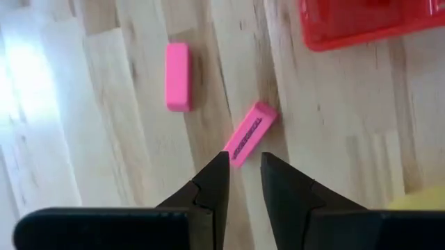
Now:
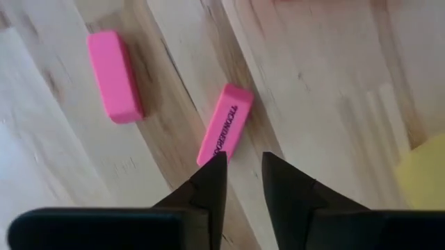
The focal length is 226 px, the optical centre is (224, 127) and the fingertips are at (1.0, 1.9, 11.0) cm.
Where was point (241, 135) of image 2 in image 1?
[259, 142]
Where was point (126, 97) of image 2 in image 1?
[182, 93]
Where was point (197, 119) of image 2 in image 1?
[229, 121]
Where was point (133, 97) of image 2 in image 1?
[186, 94]
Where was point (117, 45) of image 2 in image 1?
[185, 55]
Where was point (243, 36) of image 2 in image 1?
[280, 68]
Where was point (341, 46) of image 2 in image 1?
[358, 93]
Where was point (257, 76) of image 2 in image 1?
[284, 100]
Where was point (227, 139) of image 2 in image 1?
[248, 142]
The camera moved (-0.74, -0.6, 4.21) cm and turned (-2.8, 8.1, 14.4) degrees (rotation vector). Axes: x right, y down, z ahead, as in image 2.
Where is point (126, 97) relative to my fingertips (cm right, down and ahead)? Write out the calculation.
In image 1: (182, 93)
Lens distortion: small
Without the rotation = (182, 93) rotated by (2.8, -8.1, -14.4) degrees = (139, 96)
Shift in x = 139 − 126 = 13 px
Pixels from centre = 139 − 224 = -85 px
Depth = (focal length × move right − pixels from centre × move ahead) / shift = (226 × (-0.74) − (-85) × 4.21) / 13 = (-167.24 − (-357.85)) / 13 = 190.61 / 13 = 14.7 cm
Right of the camera = (x − centre x) × depth / focal length = (126 − 224) × 14.7 / 226 = -6.4 cm
Down from the camera = (y − centre y) × depth / focal length = (97 − 127) × 14.7 / 226 = -2.0 cm
Offset = (right, down, depth) − fingertips = (-6.4, -2.0, 14.7) − (1.0, 1.9, 11.0) = (-7.4, -3.9, 3.7) cm
Between the fingers? no
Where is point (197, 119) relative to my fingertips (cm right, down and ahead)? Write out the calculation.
In image 1: (229, 121)
Lens distortion: small
Without the rotation = (229, 121) rotated by (2.8, -8.1, -14.4) degrees = (194, 113)
Shift in y = 113 − 119 = -6 px, too small to triangulate
Estimated depth ≈ 16.0 cm
Right of the camera = (x − centre x) × depth / focal length = (197 − 224) × 16.0 / 226 = -1.9 cm
Down from the camera = (y − centre y) × depth / focal length = (119 − 127) × 16.0 / 226 = -0.6 cm
Offset = (right, down, depth) − fingertips = (-1.9, -0.6, 16.0) − (1.0, 1.9, 11.0) = (-2.9, -2.5, 5.0) cm
Between the fingers? no
